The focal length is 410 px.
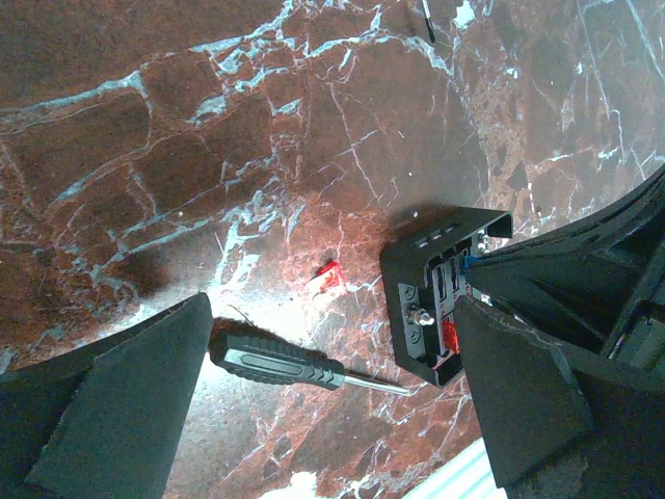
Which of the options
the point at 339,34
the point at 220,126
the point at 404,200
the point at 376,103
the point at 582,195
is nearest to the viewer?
the point at 220,126

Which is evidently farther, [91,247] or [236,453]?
[236,453]

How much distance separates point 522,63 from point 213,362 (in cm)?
28.6

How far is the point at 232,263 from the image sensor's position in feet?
0.578

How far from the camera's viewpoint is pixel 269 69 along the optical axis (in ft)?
0.560

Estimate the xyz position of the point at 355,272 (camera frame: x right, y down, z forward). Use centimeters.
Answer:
(1.2, 1.2, 22.3)

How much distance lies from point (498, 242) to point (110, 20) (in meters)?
0.278

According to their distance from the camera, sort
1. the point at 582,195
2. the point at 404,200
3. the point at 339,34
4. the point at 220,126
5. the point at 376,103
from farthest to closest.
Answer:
the point at 582,195, the point at 404,200, the point at 376,103, the point at 339,34, the point at 220,126

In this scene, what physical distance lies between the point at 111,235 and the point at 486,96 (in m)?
0.242

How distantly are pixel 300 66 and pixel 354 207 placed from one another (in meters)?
0.073

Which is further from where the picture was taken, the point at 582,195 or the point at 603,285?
the point at 582,195

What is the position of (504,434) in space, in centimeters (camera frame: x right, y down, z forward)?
(4.5, 4.8, 10.6)

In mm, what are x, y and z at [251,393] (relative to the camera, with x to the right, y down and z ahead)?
(-39, 68, 195)

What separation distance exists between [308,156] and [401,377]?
15.8 centimetres

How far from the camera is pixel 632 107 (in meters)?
0.439

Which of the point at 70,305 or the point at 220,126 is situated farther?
the point at 220,126

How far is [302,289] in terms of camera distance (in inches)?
7.98

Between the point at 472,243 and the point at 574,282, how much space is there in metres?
0.068

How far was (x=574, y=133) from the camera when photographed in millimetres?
361

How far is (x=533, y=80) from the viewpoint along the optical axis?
0.303 meters

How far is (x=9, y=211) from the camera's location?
0.125 meters

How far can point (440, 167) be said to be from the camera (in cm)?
25.2

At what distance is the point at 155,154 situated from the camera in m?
0.149
